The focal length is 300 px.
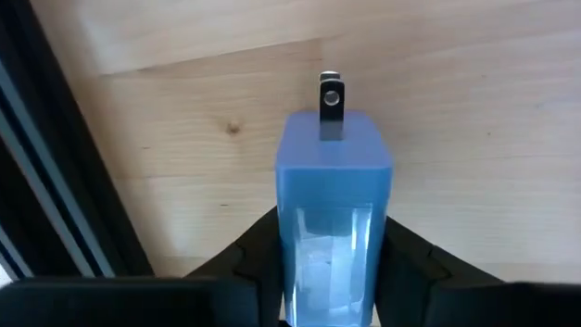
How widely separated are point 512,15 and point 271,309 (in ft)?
0.35

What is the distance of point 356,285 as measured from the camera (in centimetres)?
8.2

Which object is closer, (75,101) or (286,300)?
(286,300)

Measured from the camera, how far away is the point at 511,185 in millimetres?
108

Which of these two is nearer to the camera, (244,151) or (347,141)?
(347,141)

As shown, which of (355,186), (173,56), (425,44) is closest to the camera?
(355,186)

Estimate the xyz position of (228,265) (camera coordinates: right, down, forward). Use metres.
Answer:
(-0.013, 0.022, 0.063)

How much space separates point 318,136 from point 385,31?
1.66 inches

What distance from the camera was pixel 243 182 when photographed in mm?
134

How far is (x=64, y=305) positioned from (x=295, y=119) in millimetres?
78

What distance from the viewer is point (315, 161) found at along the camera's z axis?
73 mm

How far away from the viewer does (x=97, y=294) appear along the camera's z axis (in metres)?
0.04

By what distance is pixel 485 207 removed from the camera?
0.375 feet

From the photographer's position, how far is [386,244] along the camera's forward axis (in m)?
0.08

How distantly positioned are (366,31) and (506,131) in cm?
5.9

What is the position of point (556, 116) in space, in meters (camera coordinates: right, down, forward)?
(0.087, -0.015, 0.095)

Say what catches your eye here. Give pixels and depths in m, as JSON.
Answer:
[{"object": "blue plug-shaped block", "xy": [333, 220], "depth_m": 0.075}]

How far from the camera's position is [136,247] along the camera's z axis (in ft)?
0.54
